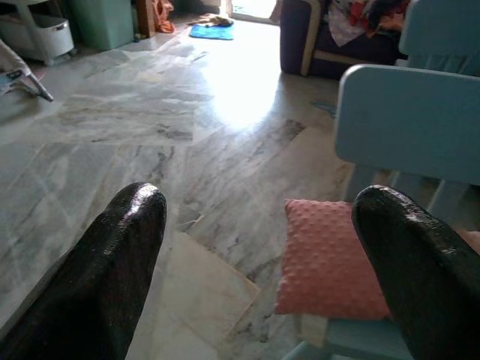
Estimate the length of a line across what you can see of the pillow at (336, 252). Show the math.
Real span ~ 23.3 cm
Edges: (331, 317), (340, 202)
Span in the image = sqrt((340 - 331)**2 + (317 - 202)**2) = 115 px
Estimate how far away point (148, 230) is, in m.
0.086
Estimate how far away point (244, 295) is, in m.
0.891
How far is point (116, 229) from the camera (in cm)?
7.2
